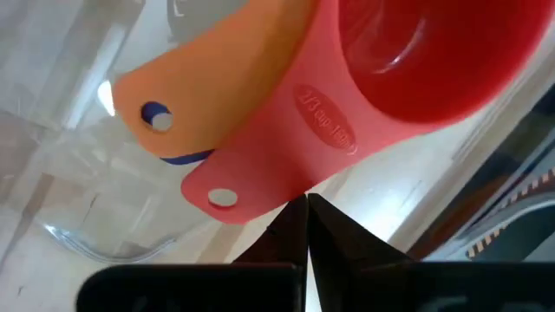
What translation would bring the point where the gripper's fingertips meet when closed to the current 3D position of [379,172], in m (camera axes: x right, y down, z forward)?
(0.050, -0.009, 0.069)

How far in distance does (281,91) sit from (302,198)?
0.038 meters

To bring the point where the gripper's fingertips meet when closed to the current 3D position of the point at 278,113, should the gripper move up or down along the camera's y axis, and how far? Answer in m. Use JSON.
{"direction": "up", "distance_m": 0.032}

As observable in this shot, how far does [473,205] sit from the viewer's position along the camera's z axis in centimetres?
20.4

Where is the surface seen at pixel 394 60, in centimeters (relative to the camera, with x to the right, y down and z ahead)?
(4.4, -3.8, 11.1)

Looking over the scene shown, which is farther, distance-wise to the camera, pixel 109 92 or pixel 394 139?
pixel 109 92

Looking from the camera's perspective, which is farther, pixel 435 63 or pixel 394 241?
pixel 394 241

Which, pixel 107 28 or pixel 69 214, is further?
pixel 69 214

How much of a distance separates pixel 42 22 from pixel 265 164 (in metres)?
0.102

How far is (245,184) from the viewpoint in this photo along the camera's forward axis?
0.362 ft

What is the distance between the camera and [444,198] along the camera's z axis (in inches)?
7.95

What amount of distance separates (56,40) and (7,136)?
0.157 feet

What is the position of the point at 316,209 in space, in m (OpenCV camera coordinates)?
(0.010, 0.016, 0.089)

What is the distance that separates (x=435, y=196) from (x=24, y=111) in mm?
237

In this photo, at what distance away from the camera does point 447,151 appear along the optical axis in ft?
0.610

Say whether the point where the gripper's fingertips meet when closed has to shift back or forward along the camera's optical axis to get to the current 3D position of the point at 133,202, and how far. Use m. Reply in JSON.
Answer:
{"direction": "forward", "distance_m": 0.036}

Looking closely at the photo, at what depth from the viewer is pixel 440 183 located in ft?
0.643

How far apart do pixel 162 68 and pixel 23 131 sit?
79mm

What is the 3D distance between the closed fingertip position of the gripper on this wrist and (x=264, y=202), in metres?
0.019

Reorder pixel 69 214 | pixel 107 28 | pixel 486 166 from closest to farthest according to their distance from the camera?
1. pixel 107 28
2. pixel 69 214
3. pixel 486 166

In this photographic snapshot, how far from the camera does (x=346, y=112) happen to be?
0.287ft

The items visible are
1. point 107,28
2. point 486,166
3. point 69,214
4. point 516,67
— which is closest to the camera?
point 516,67

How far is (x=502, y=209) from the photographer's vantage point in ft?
0.695

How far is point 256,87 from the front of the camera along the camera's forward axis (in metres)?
0.092

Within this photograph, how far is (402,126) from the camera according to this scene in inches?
3.54

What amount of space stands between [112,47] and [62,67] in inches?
0.86

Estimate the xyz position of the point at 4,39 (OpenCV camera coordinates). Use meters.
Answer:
(-0.107, -0.045, 0.107)
